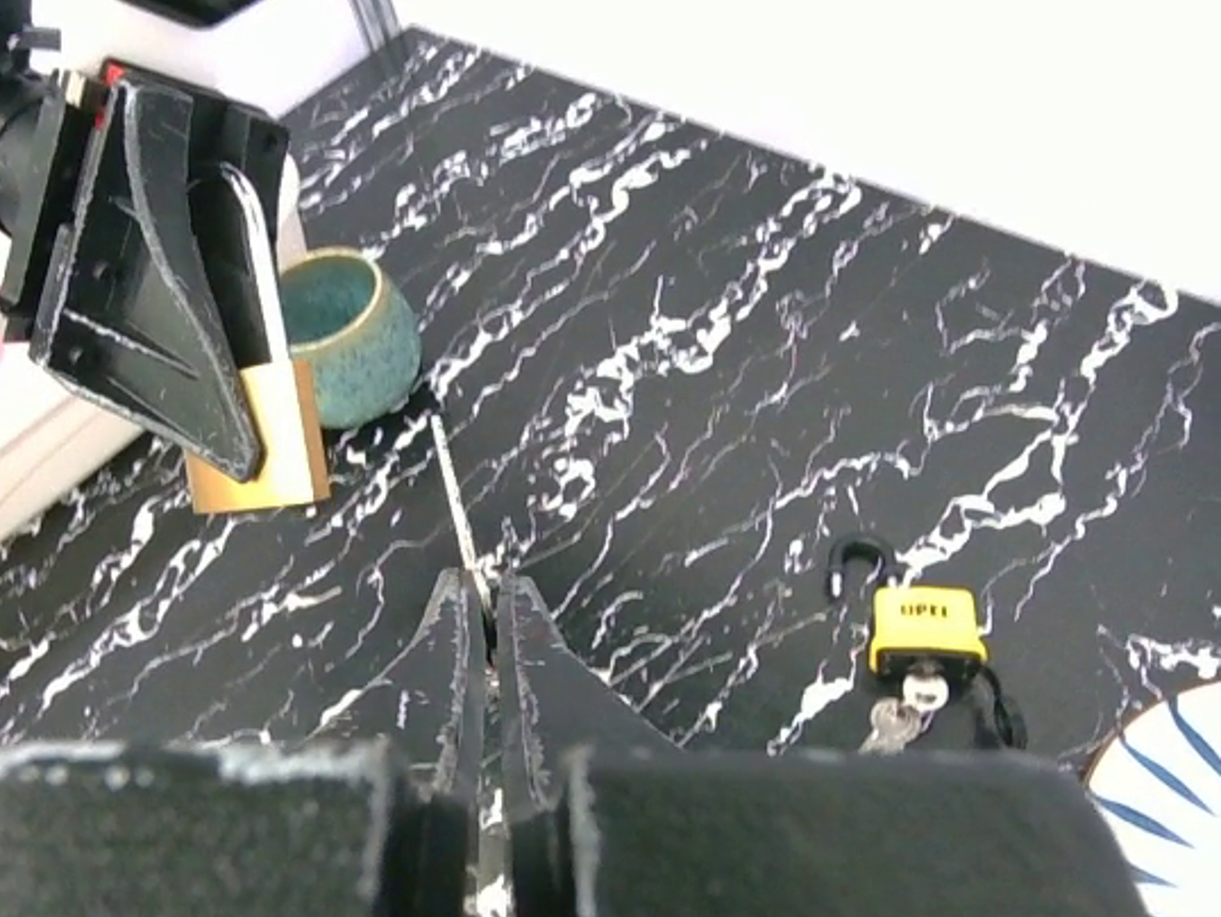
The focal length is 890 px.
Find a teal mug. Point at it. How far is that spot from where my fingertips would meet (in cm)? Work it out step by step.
Where the fingertips would meet: at (493, 584), depth ≈ 14.9 cm
Teal mug: at (371, 362), depth ≈ 55.8 cm
Forward = object depth − fingertip depth = 55.8 − 14.9 = 40.9 cm
Right of the fingertips ≈ -8.1 cm
Down from the fingertips ≈ -8.6 cm
Distance = √(forward² + right² + down²) = √(40.9² + (-8.1)² + (-8.6)²) = 42.6 cm
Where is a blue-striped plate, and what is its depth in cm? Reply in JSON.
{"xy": [1154, 781], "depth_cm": 37.5}
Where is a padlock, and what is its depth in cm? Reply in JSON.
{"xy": [280, 396], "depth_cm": 27.8}
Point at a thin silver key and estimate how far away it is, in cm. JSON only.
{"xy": [895, 720], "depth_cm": 42.3}
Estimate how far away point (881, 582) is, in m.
0.46
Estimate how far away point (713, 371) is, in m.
0.57
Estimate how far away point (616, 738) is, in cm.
8.1
